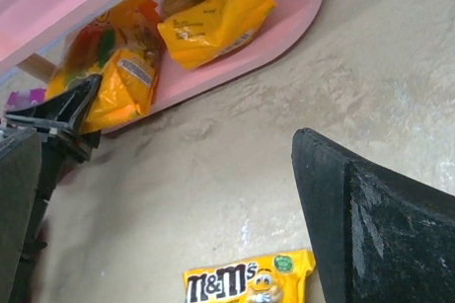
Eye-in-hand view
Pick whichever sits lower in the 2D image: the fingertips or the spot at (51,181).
The spot at (51,181)
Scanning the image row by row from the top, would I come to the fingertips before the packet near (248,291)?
Yes
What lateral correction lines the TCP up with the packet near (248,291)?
Right: 6.2 cm
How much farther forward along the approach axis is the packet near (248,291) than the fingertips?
0.6 cm
